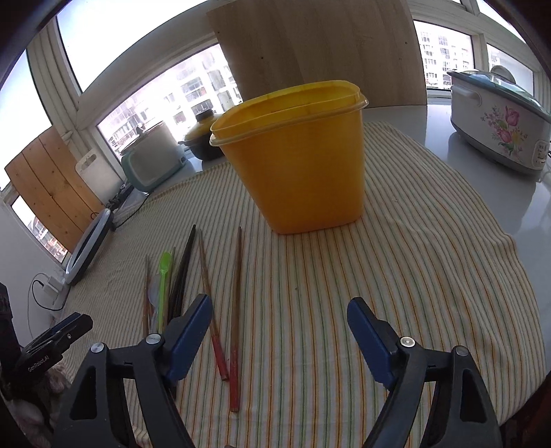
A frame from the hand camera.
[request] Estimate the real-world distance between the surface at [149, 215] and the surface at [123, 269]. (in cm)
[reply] A string stretched from the surface at [149, 215] to the surface at [123, 269] would measure 14.4 centimetres.
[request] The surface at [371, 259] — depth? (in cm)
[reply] Looking through the camera, the surface at [371, 259] is about 19.6 centimetres away.
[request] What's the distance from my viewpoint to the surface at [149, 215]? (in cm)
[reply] Along the camera's viewing axis, the surface at [149, 215] is 41.3 centimetres out.
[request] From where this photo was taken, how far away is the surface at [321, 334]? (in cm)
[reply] The distance between the camera and the surface at [321, 334] comes out to 16.6 centimetres.
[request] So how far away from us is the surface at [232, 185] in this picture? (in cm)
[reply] The camera sees the surface at [232, 185] at a depth of 37.0 centimetres.
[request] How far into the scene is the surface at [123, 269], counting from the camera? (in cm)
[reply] The depth of the surface at [123, 269] is 32.0 centimetres.
